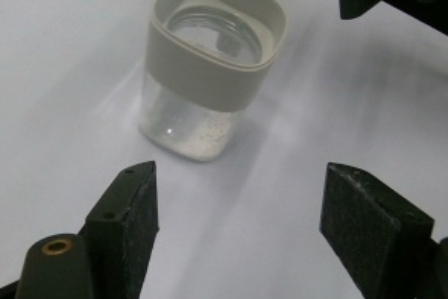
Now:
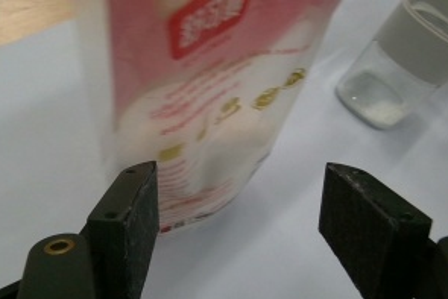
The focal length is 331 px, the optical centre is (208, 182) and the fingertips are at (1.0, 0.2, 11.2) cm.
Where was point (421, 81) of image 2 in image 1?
[217, 112]
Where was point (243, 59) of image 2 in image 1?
out of view
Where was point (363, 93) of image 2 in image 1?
[173, 125]
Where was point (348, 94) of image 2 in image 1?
[153, 131]
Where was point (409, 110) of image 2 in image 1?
[226, 138]
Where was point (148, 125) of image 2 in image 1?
out of view
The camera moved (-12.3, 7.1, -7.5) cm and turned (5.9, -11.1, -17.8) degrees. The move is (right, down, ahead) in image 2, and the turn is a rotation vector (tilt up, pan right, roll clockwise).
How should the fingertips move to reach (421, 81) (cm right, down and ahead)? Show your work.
In image 1: (217, 112)
Lens distortion: small
Without the rotation = (217, 112) rotated by (-5.9, 11.1, 17.8) degrees = (297, 161)
Shift in x = 297 − 421 = -124 px
Pixels from centre = 297 − 208 = 89 px
Depth = (focal length × move right − pixels from centre × move ahead) ÷ shift = (331 × (-12.3) − 89 × (-7.5)) ÷ (-124) = (-4071.3 − (-667.5)) ÷ (-124) = -3403.8 ÷ (-124) = 27.5 cm
Right of the camera ≈ 18.0 cm
Down from the camera ≈ -8.5 cm
Offset = (right, down, depth) − fingertips = (18.0, -8.5, 27.5) − (1.0, 0.2, 11.2) = (17.0, -8.7, 16.3) cm
Is that point where the fingertips would close? no
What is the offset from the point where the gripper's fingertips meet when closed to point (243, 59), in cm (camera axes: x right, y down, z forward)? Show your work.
In image 1: out of view, so can't triangulate
Depth by eye ≈ 12.1 cm
Right of the camera = (x − centre x) × depth ÷ focal length = (243 − 208) × 12.1 ÷ 331 = 1.3 cm
Down from the camera = (y − centre y) × depth ÷ focal length = (59 − 182) × 12.1 ÷ 331 = -4.5 cm
Offset = (right, down, depth) − fingertips = (1.3, -4.5, 12.1) − (1.0, 0.2, 11.2) = (0.3, -4.7, 0.9) cm
Is that point where the fingertips would close? no
